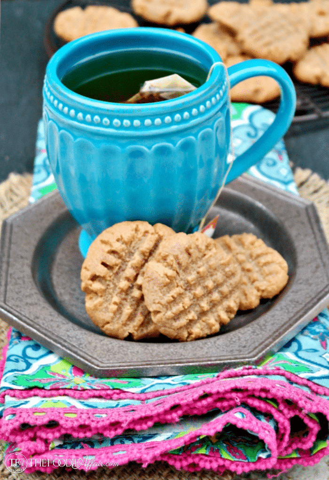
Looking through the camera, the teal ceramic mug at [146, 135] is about 15.1 inches away.
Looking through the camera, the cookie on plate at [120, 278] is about 15.7 inches away.
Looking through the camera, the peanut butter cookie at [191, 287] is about 15.6 inches away.
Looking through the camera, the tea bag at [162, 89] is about 16.2 inches away.
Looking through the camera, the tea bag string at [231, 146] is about 16.8 inches away.
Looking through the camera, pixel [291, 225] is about 17.9 inches away.
